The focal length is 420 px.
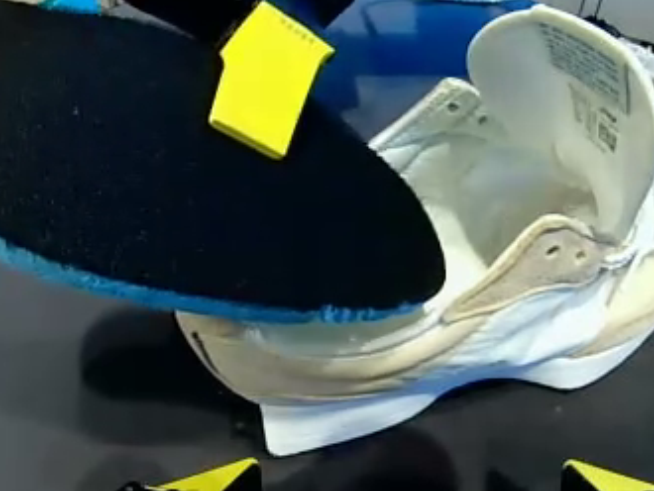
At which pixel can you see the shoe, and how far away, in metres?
(538, 280), 0.115 metres

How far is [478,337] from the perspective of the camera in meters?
0.123

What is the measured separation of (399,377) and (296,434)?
0.071 meters

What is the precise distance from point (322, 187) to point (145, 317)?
18.7cm

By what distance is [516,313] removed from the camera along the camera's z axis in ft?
0.398

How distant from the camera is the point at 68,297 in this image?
0.869 ft

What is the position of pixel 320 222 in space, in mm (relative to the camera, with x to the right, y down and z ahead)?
(-2, -5, 97)

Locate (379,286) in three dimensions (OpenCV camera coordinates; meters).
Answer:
(0.012, 0.010, 0.098)

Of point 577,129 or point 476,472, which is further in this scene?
point 476,472

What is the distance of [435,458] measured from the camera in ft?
0.566

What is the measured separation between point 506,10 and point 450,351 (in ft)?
1.780

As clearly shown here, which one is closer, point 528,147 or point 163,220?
point 163,220

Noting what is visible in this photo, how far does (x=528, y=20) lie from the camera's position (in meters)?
0.102

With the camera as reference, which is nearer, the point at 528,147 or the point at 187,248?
the point at 187,248

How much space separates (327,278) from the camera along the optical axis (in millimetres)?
89

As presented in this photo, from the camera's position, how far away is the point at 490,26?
0.369 feet

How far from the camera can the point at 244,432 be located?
19.3 cm

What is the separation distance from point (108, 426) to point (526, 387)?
234mm
